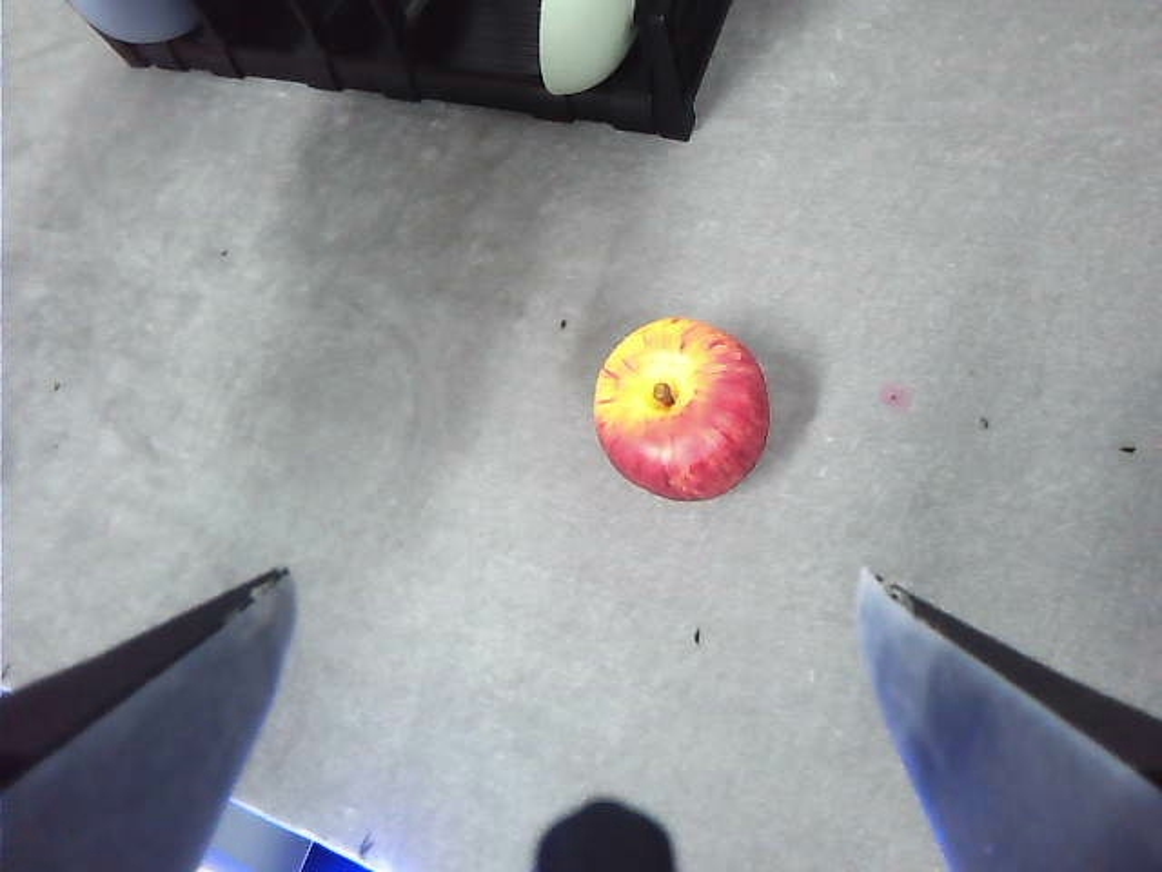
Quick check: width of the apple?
69 mm.
